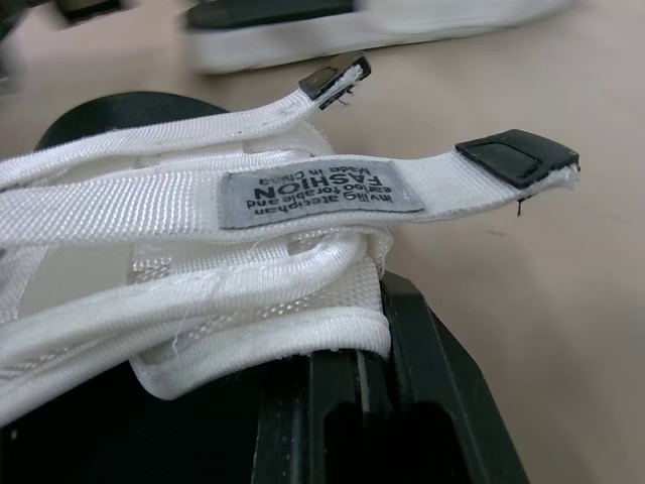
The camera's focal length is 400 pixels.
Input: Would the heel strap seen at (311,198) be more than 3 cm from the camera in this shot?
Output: yes
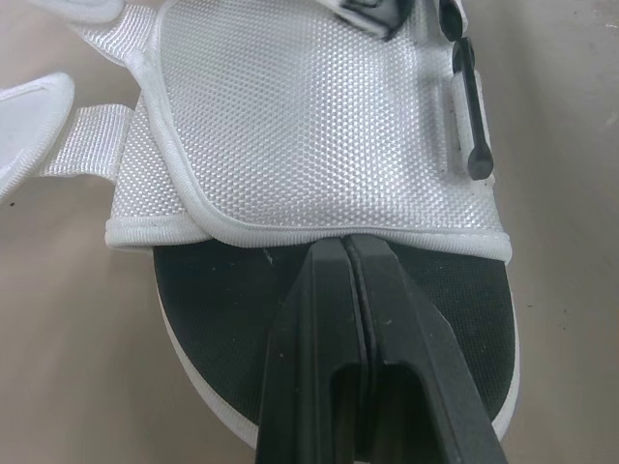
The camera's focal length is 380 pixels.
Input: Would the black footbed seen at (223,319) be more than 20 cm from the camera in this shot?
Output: no
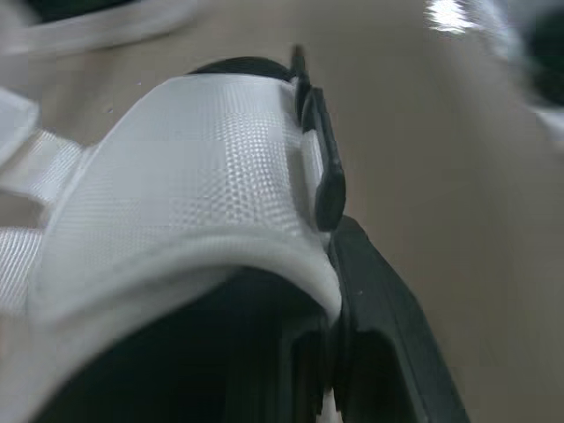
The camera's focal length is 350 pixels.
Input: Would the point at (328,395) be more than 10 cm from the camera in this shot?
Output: no
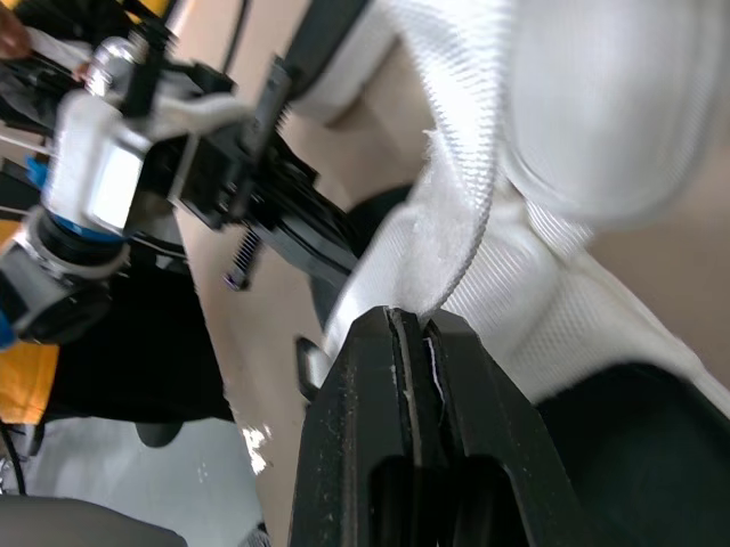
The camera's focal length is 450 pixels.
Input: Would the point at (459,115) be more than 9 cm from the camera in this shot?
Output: no
